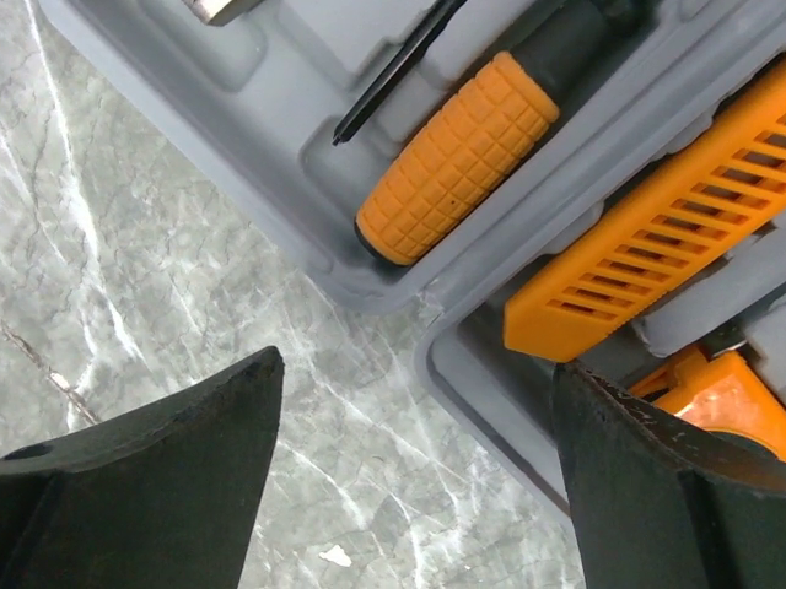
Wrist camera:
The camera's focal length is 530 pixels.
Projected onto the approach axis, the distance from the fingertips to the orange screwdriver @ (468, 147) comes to 1.8 cm.
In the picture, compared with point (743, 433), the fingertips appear higher.
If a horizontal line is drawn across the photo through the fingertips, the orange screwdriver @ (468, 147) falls above it.
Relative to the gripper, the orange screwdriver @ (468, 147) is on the right.
